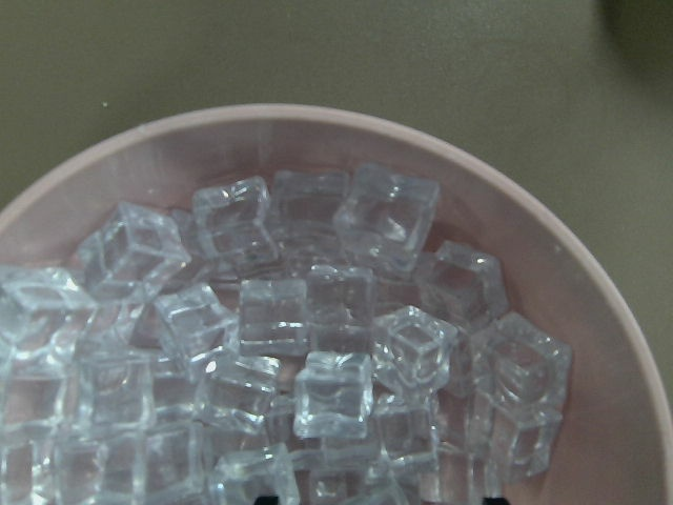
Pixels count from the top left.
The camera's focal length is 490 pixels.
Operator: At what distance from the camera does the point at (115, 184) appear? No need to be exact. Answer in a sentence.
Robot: The point at (115, 184) has a depth from the camera of 13 cm.
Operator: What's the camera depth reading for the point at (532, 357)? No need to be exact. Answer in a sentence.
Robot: The point at (532, 357) lies at roughly 15 cm from the camera.
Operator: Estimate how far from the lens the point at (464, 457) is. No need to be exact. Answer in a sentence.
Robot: Measured from the camera, the point at (464, 457) is 17 cm away.
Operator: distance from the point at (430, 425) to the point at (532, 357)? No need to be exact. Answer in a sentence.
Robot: The point at (430, 425) and the point at (532, 357) are 5 cm apart.
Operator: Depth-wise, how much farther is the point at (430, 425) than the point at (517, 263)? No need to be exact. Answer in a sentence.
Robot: Relative to the camera, the point at (430, 425) is deeper than the point at (517, 263) by 3 cm.
